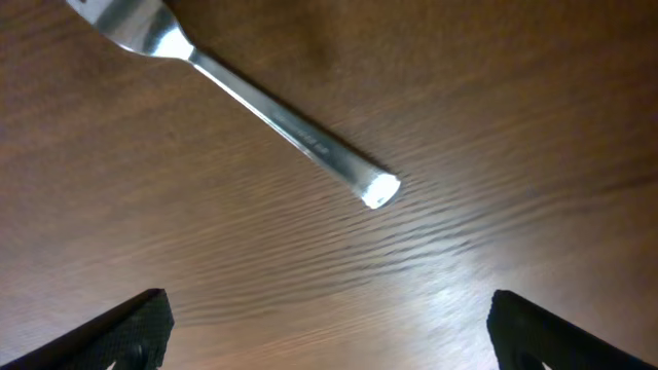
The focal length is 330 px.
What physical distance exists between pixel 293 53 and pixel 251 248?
0.104 meters

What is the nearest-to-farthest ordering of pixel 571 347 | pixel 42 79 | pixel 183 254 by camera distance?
pixel 571 347 → pixel 42 79 → pixel 183 254

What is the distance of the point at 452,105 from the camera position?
16.4 cm

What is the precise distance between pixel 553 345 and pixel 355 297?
13.9cm

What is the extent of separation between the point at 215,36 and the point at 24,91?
93 mm

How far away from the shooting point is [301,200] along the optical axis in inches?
6.97

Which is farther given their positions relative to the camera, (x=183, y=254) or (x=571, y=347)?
(x=183, y=254)

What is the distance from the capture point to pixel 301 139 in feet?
0.541

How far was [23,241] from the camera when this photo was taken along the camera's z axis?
0.178m

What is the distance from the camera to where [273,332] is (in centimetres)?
20.6

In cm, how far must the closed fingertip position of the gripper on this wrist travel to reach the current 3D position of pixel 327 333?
12.8

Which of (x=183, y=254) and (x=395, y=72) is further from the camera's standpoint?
(x=183, y=254)

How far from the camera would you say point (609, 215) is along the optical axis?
189mm

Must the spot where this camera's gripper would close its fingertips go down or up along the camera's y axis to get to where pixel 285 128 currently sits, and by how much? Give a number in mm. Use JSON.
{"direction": "up", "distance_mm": 62}

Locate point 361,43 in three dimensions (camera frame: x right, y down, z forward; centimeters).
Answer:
(1.6, -6.4, 15.2)

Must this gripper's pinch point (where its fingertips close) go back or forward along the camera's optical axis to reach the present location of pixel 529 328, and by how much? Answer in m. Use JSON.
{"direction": "back", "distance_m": 0.019}

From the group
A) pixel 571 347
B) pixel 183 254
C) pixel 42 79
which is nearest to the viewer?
pixel 571 347

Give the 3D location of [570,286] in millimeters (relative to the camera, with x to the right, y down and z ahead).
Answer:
(151, 64, 205)

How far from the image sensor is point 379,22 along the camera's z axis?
0.149 meters

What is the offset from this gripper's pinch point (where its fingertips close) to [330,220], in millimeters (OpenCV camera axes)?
(3, -15, 87)

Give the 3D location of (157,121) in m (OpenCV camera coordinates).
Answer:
(-0.081, -0.030, 0.160)

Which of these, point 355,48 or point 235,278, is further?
point 235,278

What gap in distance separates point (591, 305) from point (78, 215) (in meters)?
0.309

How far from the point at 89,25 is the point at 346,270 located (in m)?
0.173

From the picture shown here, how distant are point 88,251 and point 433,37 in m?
0.210

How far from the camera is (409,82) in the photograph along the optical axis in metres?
0.159

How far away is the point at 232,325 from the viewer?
20.3 centimetres
